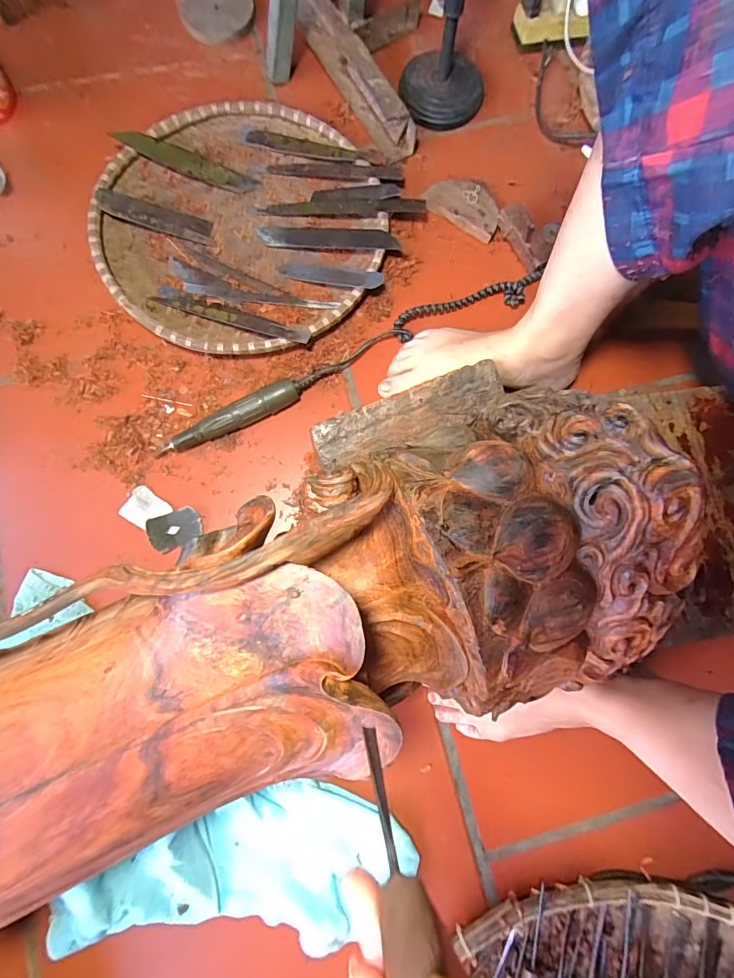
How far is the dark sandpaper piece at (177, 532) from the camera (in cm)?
45.4
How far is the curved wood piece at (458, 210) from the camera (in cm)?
53.4
